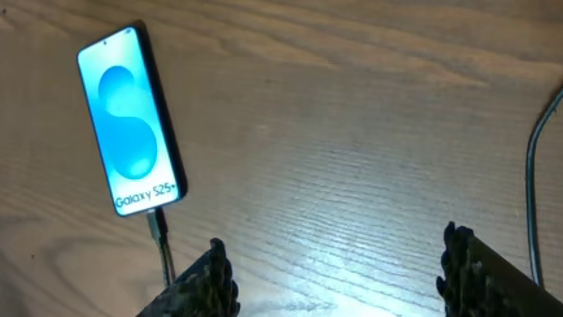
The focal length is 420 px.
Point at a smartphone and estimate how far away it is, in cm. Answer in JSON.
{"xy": [116, 61], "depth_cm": 36.9}
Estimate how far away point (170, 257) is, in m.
0.37
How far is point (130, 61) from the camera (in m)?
0.36
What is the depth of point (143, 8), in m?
0.37
